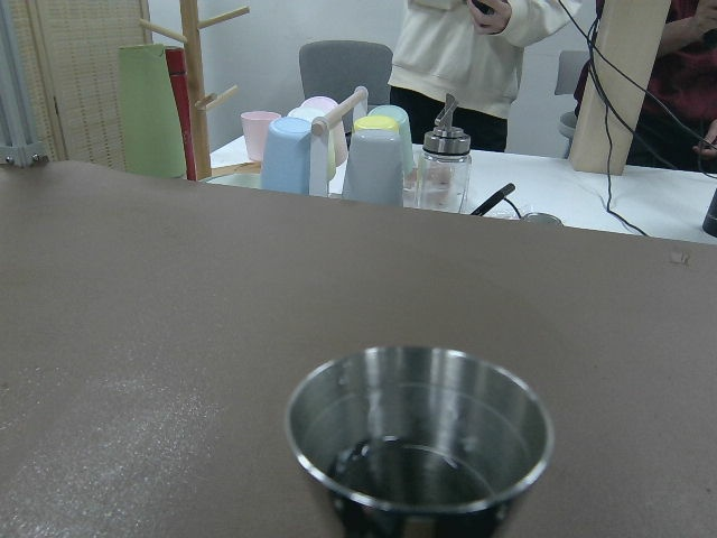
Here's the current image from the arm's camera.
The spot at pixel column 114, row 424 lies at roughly 10 inches from the camera.
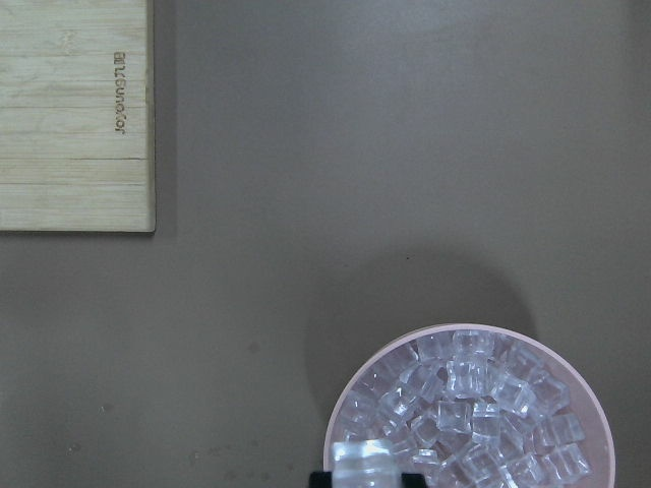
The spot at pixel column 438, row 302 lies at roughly 16 inches from the camera.
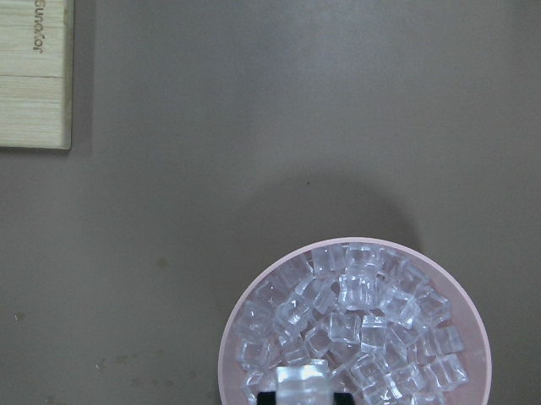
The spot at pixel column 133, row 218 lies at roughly 15 inches from the camera.
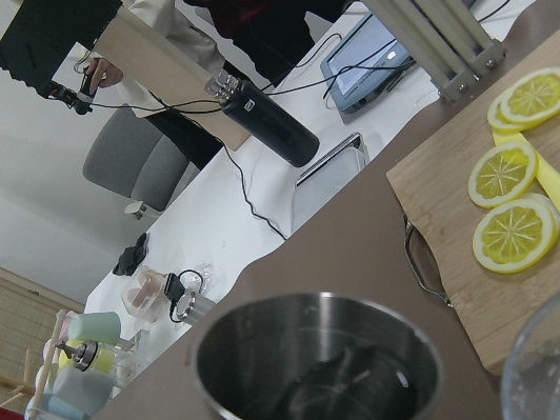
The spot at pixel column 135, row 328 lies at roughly 44 inches from the camera.
